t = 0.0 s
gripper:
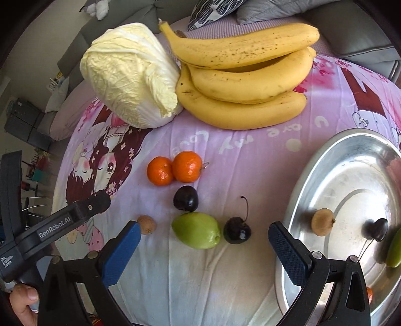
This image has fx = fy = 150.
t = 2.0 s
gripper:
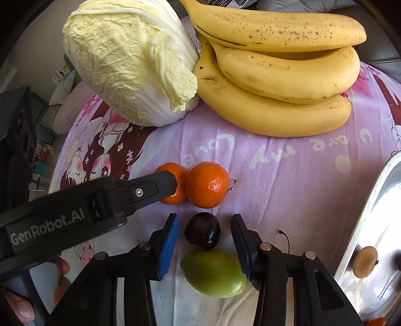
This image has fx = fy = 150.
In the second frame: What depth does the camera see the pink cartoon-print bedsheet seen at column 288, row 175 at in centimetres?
roughly 11.6 cm

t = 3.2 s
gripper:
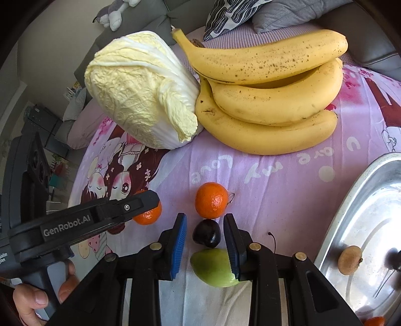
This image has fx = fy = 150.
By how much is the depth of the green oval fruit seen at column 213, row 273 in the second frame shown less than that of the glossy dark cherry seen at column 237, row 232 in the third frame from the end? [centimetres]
4.6 cm

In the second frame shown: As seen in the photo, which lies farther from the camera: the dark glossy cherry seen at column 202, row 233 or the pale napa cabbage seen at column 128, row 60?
the dark glossy cherry

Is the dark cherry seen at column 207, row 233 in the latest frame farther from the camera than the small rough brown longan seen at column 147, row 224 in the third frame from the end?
no

